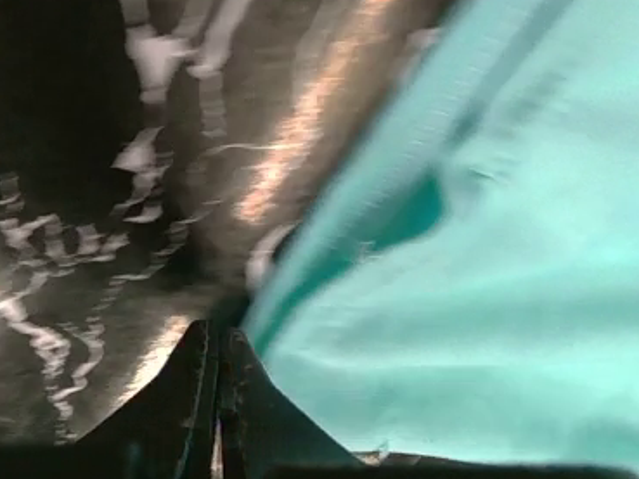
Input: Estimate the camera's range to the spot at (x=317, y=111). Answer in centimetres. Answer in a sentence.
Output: The depth at the spot at (x=317, y=111) is 13.5 cm.
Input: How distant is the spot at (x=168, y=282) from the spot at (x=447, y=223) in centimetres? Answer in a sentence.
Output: Between the spot at (x=447, y=223) and the spot at (x=168, y=282), the distance is 6.6 cm.
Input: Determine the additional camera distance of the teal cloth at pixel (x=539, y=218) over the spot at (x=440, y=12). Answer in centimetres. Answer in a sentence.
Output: From the camera, the teal cloth at pixel (x=539, y=218) is more distant than the spot at (x=440, y=12) by 4.0 cm.
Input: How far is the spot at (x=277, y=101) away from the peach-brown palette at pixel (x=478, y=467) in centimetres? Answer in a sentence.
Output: I can't tell, because I don't see any peach-brown palette.
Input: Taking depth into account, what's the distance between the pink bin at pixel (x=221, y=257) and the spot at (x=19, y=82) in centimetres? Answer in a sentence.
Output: This image doesn't seem to have a pink bin in it.
